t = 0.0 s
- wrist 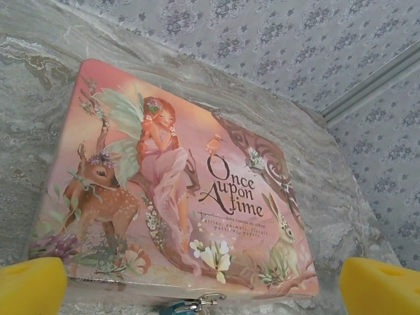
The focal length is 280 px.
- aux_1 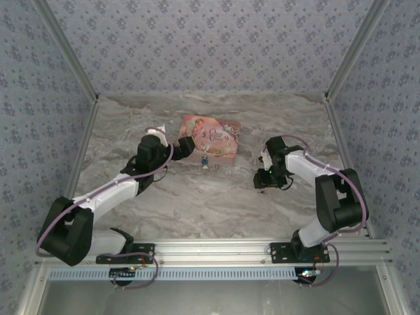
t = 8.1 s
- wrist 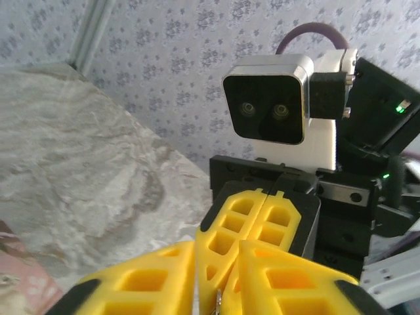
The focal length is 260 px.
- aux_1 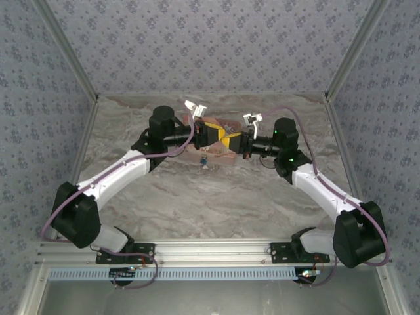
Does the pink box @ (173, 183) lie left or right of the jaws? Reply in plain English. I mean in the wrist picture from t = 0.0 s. left
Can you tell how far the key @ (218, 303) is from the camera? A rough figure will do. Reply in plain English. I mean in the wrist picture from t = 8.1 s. Roughly 4 inches.
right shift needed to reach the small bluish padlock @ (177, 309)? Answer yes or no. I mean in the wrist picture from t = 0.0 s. no
